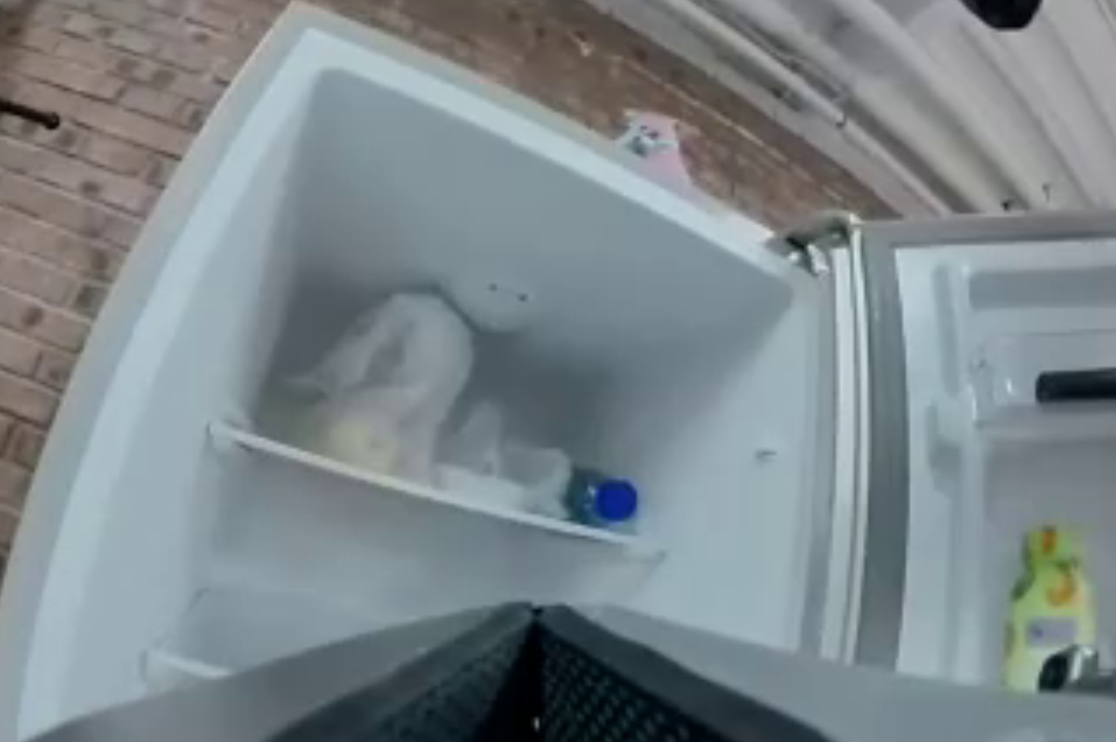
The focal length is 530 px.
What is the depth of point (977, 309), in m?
0.306
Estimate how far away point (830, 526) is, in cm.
33.7
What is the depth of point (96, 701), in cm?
21.0
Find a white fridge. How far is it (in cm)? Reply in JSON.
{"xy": [837, 442], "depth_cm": 35.6}
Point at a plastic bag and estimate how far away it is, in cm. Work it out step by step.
Position in the image: (386, 386)
Edges: (351, 462), (411, 294)
Size in pixels = sqrt((411 - 351)^2 + (462 - 294)^2) = 178 px
Physical size: about 17.4 cm
Distance = focal length * physical size / size in pixels = 530 * 17.4 / 178 = 51.8 cm
